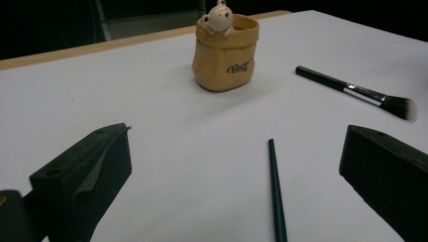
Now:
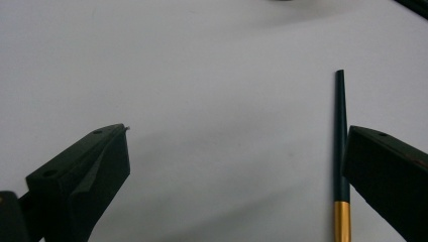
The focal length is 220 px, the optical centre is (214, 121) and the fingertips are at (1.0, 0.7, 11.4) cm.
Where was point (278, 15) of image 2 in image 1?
[218, 104]
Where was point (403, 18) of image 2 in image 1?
[315, 91]
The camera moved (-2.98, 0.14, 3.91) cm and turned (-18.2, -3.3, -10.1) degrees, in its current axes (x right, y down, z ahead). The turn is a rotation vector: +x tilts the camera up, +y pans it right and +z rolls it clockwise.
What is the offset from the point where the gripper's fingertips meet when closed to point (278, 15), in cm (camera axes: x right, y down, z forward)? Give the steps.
Same point in image 1: (218, 104)
Lens distortion: small
With the camera's turn undone = (218, 104) rotated by (18.2, 3.3, 10.1) degrees = (241, 32)
Disparity in x = 241 - 278 = -37 px
Pixels from centre = 241 - 214 = 27 px
Depth = (focal length * move right - pixels from centre * move ahead) / disparity = (220 * (-2.98) - 27 * 3.91) / (-37) = (-655.6 - 105.57) / (-37) = -761.17 / (-37) = 20.6 cm
Right of the camera = (x - centre x) * depth / focal length = (278 - 214) * 20.6 / 220 = 6.0 cm
Down from the camera = (y - centre y) * depth / focal length = (15 - 121) * 20.6 / 220 = -9.9 cm
From the fingertips = (right, down, depth) - fingertips = (6.0, -9.9, 20.6) - (1.0, 0.7, 11.4) = (5.0, -10.6, 9.2) cm
If I closed now, would that point be between the fingertips? no
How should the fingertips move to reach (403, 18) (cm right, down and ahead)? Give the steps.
Same point in image 1: (315, 91)
Lens distortion: small
With the camera's turn undone = (315, 91) rotated by (18.2, 3.3, 10.1) degrees = (351, 35)
Disparity in x = 351 - 403 = -52 px
Pixels from centre = 351 - 214 = 137 px
Depth = (focal length * move right - pixels from centre * move ahead) / disparity = (220 * (-2.98) - 137 * 3.91) / (-52) = (-655.6 - 535.67) / (-52) = -1191.27 / (-52) = 22.9 cm
Right of the camera = (x - centre x) * depth / focal length = (403 - 214) * 22.9 / 220 = 19.7 cm
Down from the camera = (y - centre y) * depth / focal length = (18 - 121) * 22.9 / 220 = -10.7 cm
From the fingertips = (right, down, depth) - fingertips = (19.7, -10.7, 22.9) - (1.0, 0.7, 11.4) = (18.7, -11.4, 11.5) cm
If I closed now, would that point be between the fingertips? no
